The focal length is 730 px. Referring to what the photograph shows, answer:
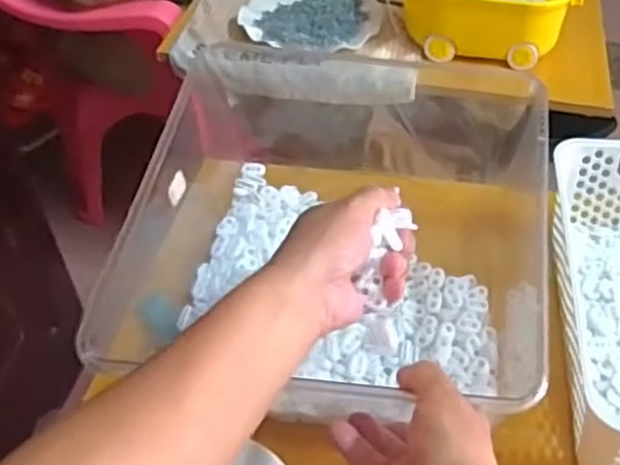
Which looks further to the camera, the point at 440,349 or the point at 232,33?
the point at 232,33

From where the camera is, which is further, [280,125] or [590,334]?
[280,125]

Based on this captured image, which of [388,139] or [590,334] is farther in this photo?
[388,139]

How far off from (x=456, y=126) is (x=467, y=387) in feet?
3.184

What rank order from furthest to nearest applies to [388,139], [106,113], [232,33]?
[106,113] > [388,139] > [232,33]

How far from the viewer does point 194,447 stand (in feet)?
1.210

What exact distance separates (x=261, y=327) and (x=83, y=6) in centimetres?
80.3

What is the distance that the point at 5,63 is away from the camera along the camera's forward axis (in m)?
1.584

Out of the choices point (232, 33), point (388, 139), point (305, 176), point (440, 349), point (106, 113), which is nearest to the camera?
point (440, 349)

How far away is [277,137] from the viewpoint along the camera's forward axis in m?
0.741

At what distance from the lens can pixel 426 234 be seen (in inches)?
28.13

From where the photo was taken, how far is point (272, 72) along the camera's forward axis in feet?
3.163

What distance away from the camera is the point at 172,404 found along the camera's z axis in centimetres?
37.4

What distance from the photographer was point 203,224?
709 mm

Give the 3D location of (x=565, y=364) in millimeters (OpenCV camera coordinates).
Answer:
(212, 110, 579)

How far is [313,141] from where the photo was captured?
2.473 feet

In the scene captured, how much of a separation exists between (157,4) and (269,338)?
75.4cm

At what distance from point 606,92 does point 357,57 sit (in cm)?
33.5

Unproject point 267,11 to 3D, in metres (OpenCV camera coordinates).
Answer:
(-0.051, -0.302, 1.010)

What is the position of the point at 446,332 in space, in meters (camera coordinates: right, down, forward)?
(0.117, 0.084, 0.608)

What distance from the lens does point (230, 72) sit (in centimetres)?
96.7

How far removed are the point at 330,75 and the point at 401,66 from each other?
0.302 ft

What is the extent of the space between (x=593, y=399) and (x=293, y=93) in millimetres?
575
